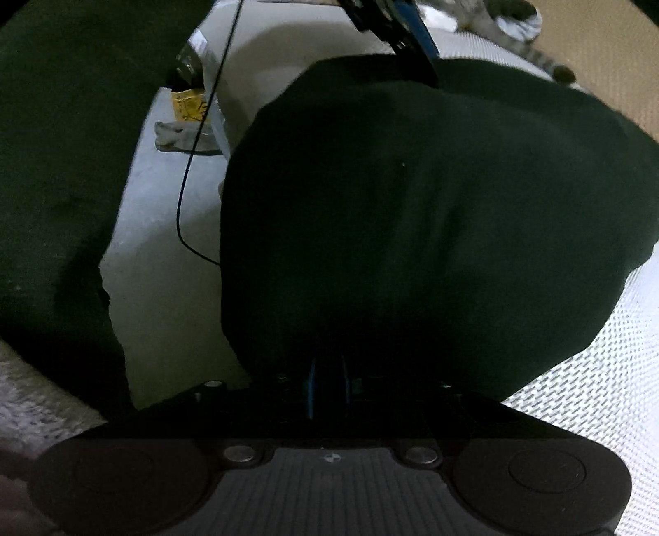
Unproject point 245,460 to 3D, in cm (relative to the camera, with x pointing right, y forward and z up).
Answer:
(-1.8, 5.6, -3.5)

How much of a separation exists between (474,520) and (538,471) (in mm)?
20

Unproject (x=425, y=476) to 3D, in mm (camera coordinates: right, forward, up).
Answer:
(18, 51, -36)

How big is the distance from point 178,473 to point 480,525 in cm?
5.7

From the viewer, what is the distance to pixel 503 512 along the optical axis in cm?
3.8

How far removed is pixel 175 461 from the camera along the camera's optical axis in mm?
51

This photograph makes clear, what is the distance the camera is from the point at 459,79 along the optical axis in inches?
5.87

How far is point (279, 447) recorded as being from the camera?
59 millimetres

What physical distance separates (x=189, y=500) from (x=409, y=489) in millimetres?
41

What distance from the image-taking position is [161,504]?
3.9 cm

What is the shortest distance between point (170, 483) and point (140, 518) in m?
0.011

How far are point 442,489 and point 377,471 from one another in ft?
0.045

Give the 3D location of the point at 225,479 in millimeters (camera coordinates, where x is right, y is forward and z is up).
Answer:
(-21, 49, -36)

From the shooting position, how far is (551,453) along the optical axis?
1.97 inches

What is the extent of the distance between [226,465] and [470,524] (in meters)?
0.048

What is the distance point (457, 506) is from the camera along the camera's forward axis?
42 millimetres

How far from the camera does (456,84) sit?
14.9 cm

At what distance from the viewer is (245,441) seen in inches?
2.40
